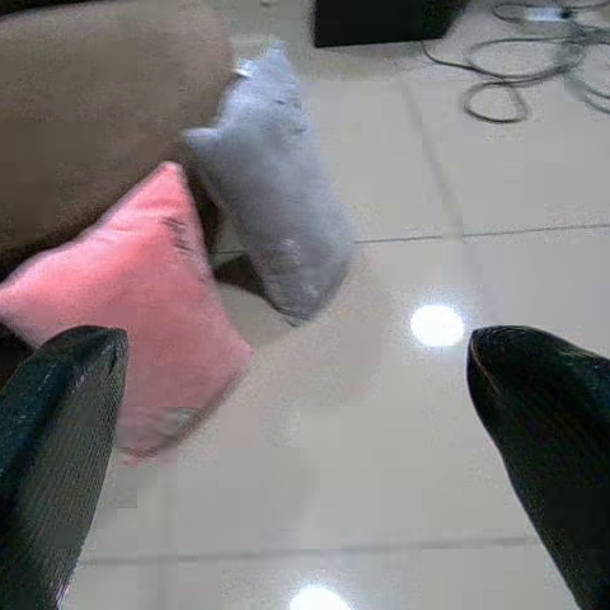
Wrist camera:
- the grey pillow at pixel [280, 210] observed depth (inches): 31.8
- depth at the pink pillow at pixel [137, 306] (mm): 627
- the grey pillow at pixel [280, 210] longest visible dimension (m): 0.404
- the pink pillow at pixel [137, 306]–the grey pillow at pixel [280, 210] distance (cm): 29.6
